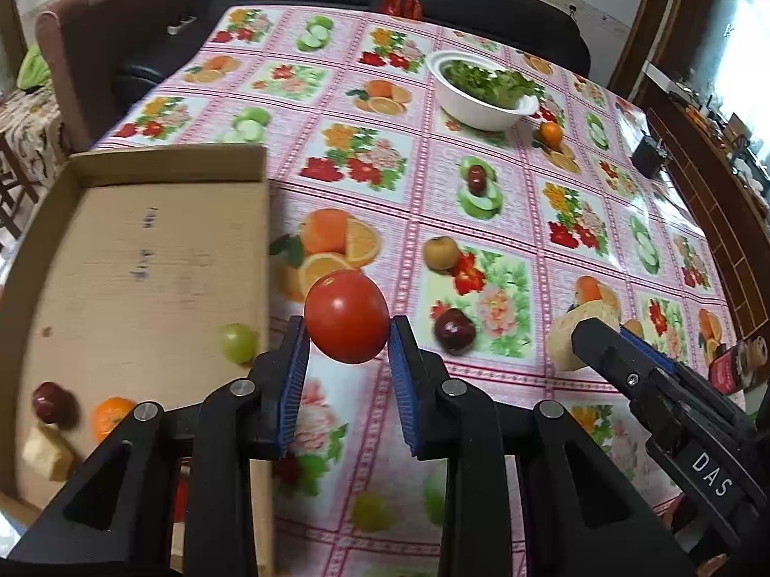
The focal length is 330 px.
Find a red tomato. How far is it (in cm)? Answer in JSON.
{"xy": [347, 315], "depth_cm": 10.9}
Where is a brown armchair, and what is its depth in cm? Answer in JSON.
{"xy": [107, 17], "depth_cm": 78.7}
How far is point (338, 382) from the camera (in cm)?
18.7
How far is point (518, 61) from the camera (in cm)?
44.6
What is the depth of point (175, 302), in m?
0.199
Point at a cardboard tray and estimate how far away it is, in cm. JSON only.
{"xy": [143, 250], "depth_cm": 21.8}
